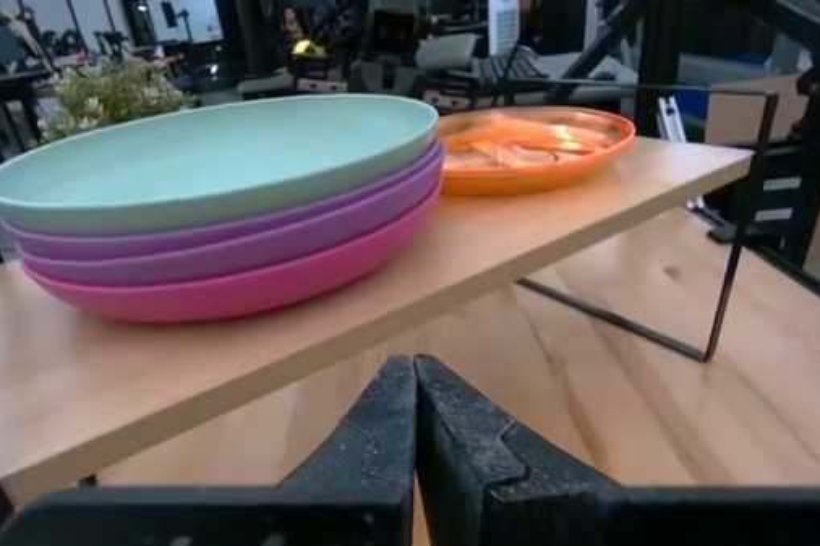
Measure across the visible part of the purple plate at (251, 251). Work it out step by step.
Physical size ≈ 13.6 cm
Edges: (61, 280), (428, 193)
Size in the image = √((428 − 61)² + (280 − 193)²) = 377 px
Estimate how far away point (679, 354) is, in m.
0.376
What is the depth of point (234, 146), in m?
0.316
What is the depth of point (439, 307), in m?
0.205
